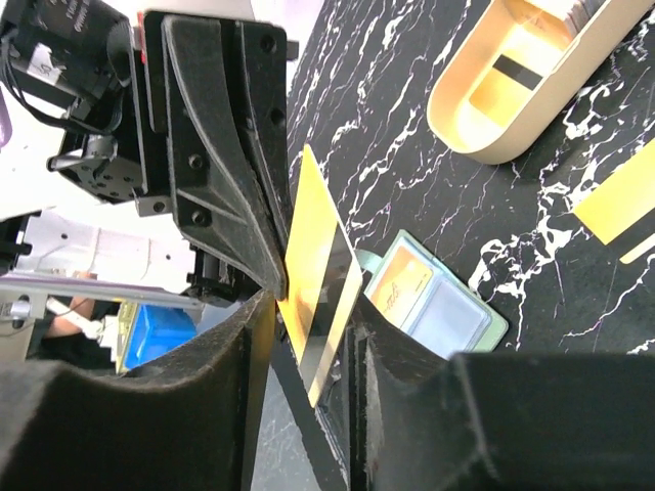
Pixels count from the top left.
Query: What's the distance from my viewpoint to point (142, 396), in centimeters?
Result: Close to 4.3 centimeters.
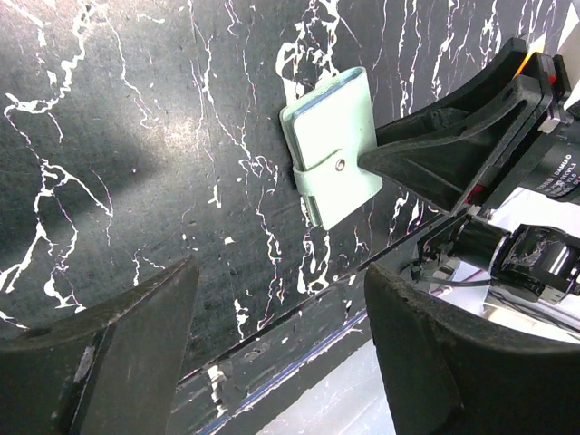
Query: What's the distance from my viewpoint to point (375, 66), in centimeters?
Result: Close to 28.0 centimeters.
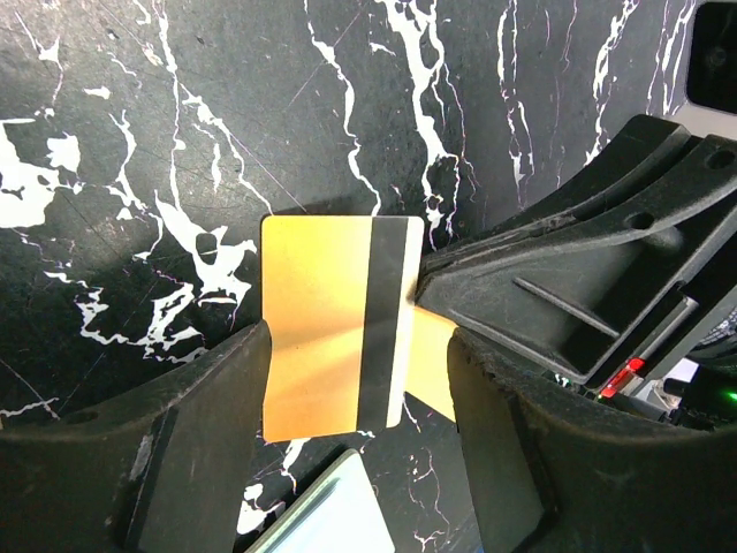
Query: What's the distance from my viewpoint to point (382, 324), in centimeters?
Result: Close to 16.2 centimeters.
